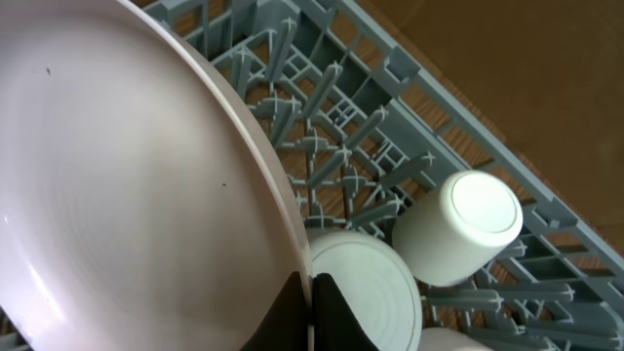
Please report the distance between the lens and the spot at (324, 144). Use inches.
12.6 in

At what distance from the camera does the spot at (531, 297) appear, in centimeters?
29.5 cm

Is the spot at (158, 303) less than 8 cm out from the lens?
no

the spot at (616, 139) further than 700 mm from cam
no

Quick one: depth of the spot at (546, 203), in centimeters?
27.9 cm

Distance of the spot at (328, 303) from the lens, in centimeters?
7.2 cm

